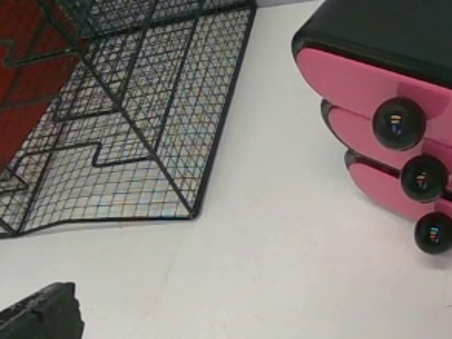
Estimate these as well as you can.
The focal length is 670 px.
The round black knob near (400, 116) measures 2.8 centimetres across.
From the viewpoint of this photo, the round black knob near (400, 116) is 36.4 centimetres away.
